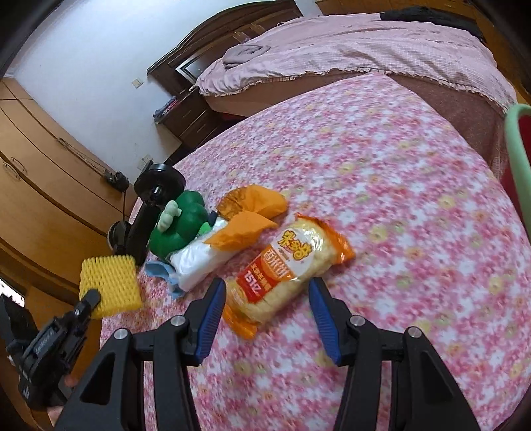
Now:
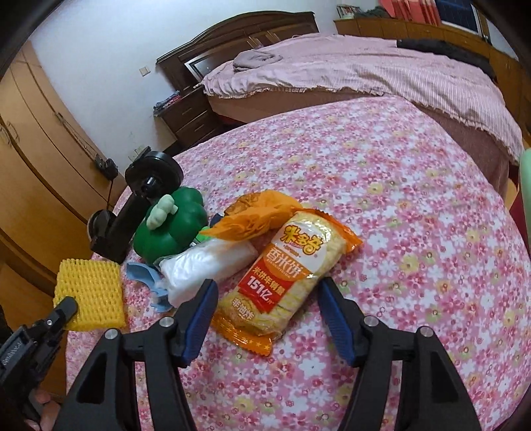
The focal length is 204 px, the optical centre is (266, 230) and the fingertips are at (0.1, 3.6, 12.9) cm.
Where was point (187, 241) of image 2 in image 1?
[191, 237]
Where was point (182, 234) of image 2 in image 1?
[187, 231]
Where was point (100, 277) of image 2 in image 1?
[118, 269]
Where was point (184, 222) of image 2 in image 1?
[188, 222]
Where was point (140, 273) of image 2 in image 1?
[157, 270]
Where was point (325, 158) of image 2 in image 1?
[303, 146]
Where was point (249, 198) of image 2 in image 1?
[235, 194]
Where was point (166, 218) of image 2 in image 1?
[172, 221]
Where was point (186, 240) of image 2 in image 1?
[191, 236]
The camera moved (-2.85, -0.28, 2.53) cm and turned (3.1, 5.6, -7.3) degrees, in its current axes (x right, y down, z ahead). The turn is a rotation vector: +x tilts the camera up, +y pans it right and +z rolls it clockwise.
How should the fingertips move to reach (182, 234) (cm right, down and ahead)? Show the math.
Same point in image 1: (187, 231)
Lens distortion: small
With the camera's turn undone = (187, 231) rotated by (-3.1, -5.6, 7.3) degrees = (163, 231)
Shift in x = 163 - 182 = -19 px
Pixels from centre = 163 - 266 = -103 px
Depth = (focal length × move right - pixels from centre × move ahead) / shift = (204 × (-2.85) - (-103) × 2.53) / (-19) = (-581.4 - (-260.59)) / (-19) = -320.81 / (-19) = 16.9 cm
Right of the camera ≈ -7.4 cm
Down from the camera ≈ 0.3 cm
From the fingertips = (right, down, depth) - fingertips = (-7.4, 0.3, 16.9) - (0.1, 3.6, 12.9) = (-7.5, -3.3, 4.0) cm
If I closed now, would that point be between the fingertips? no
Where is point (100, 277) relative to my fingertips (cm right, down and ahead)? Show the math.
Same point in image 1: (118, 269)
Lens distortion: too large to triangulate
Depth ≈ 15.7 cm
Right of the camera ≈ -17.3 cm
Down from the camera ≈ 5.0 cm
From the fingertips = (right, down, depth) - fingertips = (-17.3, 5.0, 15.7) - (0.1, 3.6, 12.9) = (-17.4, 1.4, 2.8) cm
If I closed now, would that point be between the fingertips? no
